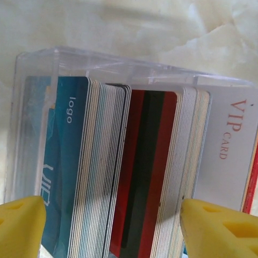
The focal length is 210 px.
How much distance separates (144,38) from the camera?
0.154m

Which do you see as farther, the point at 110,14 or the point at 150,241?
the point at 110,14

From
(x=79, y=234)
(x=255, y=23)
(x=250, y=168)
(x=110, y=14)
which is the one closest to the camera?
(x=79, y=234)

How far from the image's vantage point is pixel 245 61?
0.660ft

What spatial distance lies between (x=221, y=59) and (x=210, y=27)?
29mm

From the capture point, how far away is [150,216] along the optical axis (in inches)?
3.81

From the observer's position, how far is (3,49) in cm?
11.6

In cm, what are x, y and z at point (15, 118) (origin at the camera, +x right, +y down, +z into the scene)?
(-7.0, -0.6, 12.4)

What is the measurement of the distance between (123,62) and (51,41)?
0.049 meters

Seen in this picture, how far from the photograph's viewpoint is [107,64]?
144mm

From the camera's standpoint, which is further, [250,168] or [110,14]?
[110,14]

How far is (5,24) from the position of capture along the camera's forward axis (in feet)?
0.378

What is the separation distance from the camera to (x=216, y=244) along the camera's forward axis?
66 mm

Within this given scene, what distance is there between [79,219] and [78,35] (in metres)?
0.109

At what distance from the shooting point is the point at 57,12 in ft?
0.414

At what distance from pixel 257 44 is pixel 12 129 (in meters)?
0.221

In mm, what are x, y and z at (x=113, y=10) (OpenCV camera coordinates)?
(-10, -79, 141)
